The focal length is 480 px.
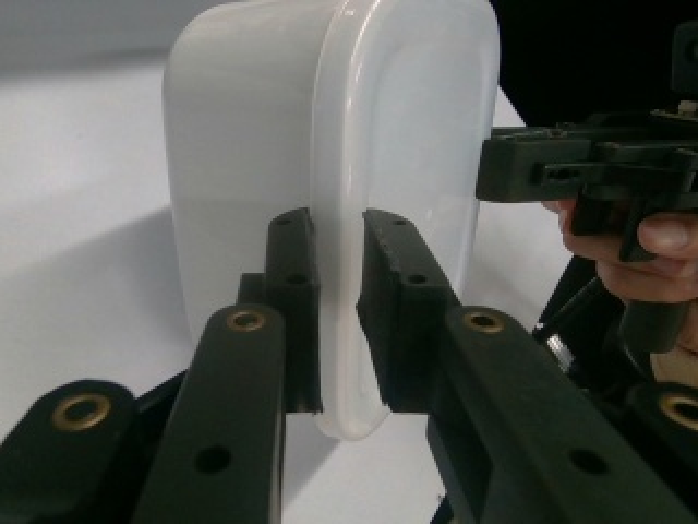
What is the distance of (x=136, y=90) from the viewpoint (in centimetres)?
20.3

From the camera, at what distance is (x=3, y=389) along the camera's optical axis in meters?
0.13

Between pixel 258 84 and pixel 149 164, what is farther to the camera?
pixel 149 164

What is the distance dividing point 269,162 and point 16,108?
0.369 ft

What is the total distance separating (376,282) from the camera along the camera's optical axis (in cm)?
9.4

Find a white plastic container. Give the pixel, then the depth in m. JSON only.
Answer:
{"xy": [323, 164], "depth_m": 0.109}

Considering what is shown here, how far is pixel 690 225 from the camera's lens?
0.620 ft

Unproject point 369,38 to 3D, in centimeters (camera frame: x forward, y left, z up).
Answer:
(10.6, -0.4, 5.0)

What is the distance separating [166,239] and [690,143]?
0.20 m

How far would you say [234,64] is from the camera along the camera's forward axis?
0.414ft

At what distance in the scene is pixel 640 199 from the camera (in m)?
0.19

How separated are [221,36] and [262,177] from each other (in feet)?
0.14

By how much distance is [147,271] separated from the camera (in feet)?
0.57

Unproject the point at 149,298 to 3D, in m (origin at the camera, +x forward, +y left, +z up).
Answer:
(0.171, 0.075, -0.013)

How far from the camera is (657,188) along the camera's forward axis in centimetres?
17.7

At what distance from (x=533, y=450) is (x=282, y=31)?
0.11 m

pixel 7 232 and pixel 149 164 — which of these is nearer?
pixel 7 232
